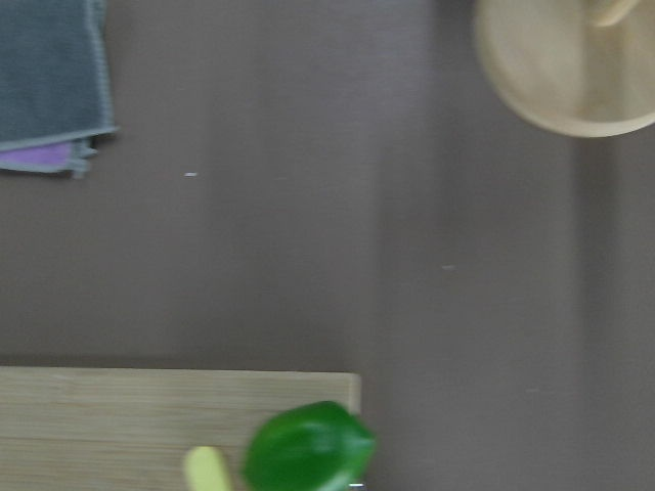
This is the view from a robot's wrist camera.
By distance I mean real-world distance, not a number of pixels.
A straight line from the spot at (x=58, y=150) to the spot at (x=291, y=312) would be 19 centimetres long.
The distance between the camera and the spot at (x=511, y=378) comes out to 30 centimetres.
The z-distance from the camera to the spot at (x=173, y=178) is 32 centimetres.
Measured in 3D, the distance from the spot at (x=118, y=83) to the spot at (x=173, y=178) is 8 centimetres.
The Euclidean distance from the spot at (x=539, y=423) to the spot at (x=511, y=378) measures 3 centimetres.
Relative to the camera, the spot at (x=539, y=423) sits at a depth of 29 centimetres.
